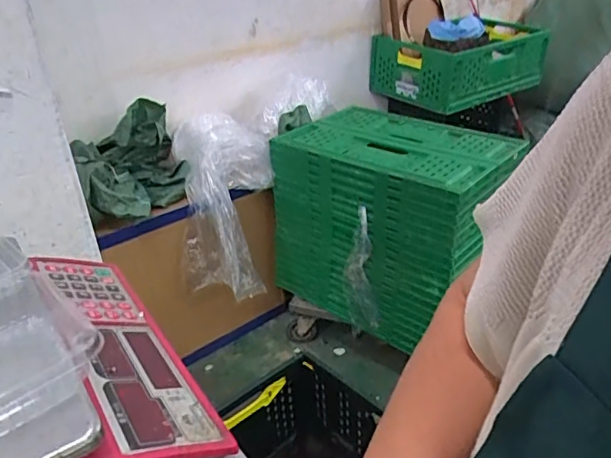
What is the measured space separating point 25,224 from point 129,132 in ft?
1.51

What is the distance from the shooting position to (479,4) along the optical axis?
7.517 feet

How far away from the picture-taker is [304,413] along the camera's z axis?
1342 millimetres

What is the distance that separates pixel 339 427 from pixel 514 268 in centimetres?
111.4

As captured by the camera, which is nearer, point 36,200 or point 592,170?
point 592,170

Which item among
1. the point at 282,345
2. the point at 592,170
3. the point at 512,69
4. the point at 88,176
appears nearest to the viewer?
the point at 592,170

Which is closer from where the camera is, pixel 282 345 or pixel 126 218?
pixel 126 218

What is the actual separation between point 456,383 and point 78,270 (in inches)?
15.74

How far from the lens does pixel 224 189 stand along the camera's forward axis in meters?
1.49

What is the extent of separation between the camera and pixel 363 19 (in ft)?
6.38

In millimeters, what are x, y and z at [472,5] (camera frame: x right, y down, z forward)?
(700, -940, 2258)

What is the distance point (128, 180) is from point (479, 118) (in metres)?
1.49

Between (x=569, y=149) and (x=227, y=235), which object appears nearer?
(x=569, y=149)

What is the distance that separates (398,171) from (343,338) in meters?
0.65

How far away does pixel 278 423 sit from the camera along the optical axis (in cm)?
136.5

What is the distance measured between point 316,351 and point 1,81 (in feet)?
3.88

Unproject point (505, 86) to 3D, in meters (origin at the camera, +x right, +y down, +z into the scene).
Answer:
(0.760, -0.541, 2.037)

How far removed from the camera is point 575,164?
0.25 m

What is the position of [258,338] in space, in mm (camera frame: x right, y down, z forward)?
(-159, 375, 1837)

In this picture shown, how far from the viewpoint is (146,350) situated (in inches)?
18.73

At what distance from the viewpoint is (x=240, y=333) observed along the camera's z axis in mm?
1835

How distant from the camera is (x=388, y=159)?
139.2 cm

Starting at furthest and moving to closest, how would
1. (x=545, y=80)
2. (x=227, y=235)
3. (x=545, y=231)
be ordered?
(x=545, y=80), (x=227, y=235), (x=545, y=231)
